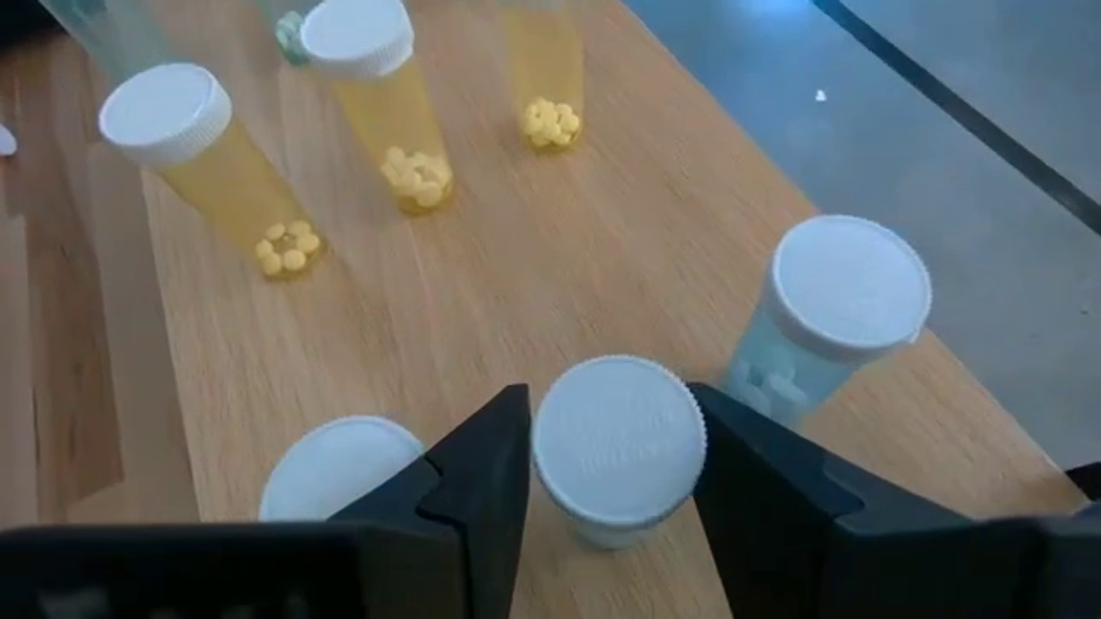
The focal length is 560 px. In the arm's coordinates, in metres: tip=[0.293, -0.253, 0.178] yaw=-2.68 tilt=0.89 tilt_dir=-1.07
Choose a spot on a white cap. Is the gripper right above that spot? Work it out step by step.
White cap: pixel (166, 112)
Spot straight below the gripper: (614, 404)
Error right in the image ≈ -0.099 m
Error up in the image ≈ 0.062 m
Image right, in the arm's axes = (cos(yaw), sin(yaw)) = (cos(-2.68), sin(-2.68)) = (-0.895, -0.445)
Image up, in the arm's axes = (-sin(yaw), cos(yaw)) = (0.445, -0.895)
Move = error right * image right + error up * image up = -0.099 * (-0.895, -0.445) + 0.062 * (0.445, -0.895) = (0.116, -0.011) m
Target = tip + move = (0.293, -0.253) + (0.116, -0.011) = (0.409, -0.264) m
Length of the move = sqrt(0.116^2 + (-0.011)^2) = 0.117 m
Lined up (within 0.02 m)? 0.117 >= 0.02, so no
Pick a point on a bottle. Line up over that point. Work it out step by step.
Bottle: pixel (356, 33)
Spot straight below the gripper: (614, 404)
Error right in the image ≈ -0.059 m
Error up in the image ≈ 0.085 m
Image right, in the arm's axes = (cos(yaw), sin(yaw)) = (cos(-2.68), sin(-2.68)) = (-0.895, -0.445)
Image up, in the arm's axes = (-sin(yaw), cos(yaw)) = (0.445, -0.895)
Move = error right * image right + error up * image up = -0.059 * (-0.895, -0.445) + 0.085 * (0.445, -0.895) = (0.091, -0.050) m
Target = tip + move = (0.293, -0.253) + (0.091, -0.050) = (0.384, -0.303) m
Length of the move = sqrt(0.091^2 + (-0.050)^2) = 0.104 m
Lined up to begin with (within 0.02 m)? 0.104 >= 0.02, so no
